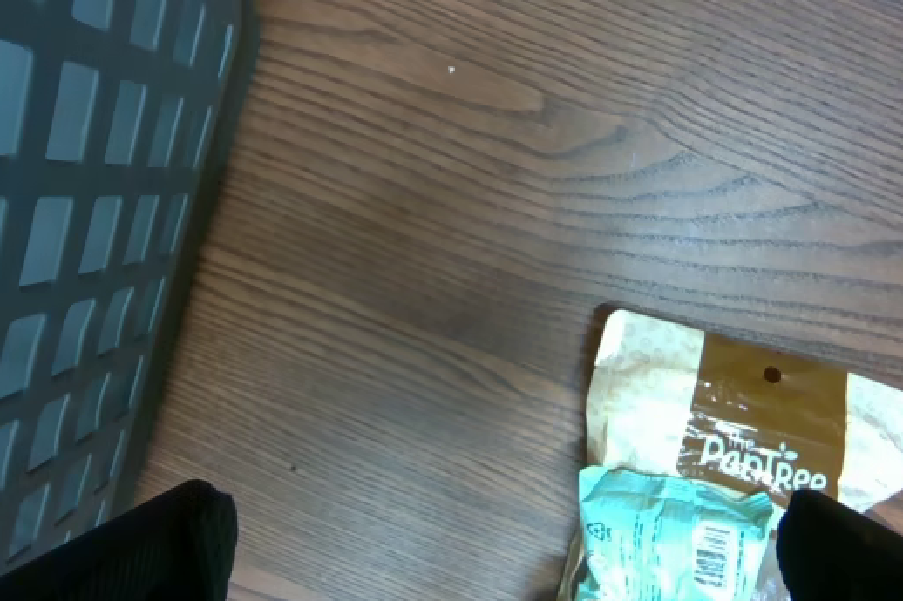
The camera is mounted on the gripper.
Which way should the gripper move sideways to bump into the teal packet at (677, 537), left or right, from the camera's view?

Right

Cutting the print down the middle and keeping only the left piece, would you still have most of the grey basket at (91, 86)?

Yes

To push the grey basket at (91, 86) out of the shot without it ever being centred, should the camera turn left or right?

Right

